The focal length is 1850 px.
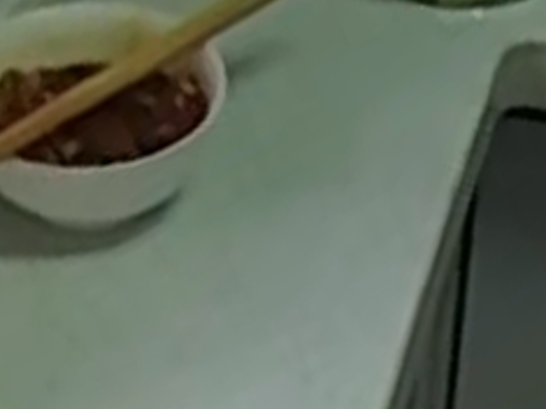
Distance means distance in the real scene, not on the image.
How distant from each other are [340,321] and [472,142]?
0.169 meters

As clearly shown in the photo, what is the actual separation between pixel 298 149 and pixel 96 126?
120 millimetres

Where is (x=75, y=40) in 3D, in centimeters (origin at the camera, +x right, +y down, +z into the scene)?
(-9.6, -8.0, 89.9)

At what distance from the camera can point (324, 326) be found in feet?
2.668

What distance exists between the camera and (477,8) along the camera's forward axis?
1031 mm

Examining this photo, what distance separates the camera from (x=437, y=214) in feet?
2.888

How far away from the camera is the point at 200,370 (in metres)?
0.793

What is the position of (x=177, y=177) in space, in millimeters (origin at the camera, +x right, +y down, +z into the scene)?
(-44, -12, 861)

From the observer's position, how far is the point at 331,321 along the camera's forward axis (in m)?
0.816

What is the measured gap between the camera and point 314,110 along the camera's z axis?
94.0 cm

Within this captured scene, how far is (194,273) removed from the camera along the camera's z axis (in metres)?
0.839

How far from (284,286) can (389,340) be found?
0.180ft

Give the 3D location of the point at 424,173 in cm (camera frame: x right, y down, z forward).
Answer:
(7.4, -1.6, 91.2)

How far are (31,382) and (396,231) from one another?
0.622ft

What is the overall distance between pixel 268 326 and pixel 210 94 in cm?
12.8

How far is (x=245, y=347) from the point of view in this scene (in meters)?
0.803

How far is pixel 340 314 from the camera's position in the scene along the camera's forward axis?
32.34 inches
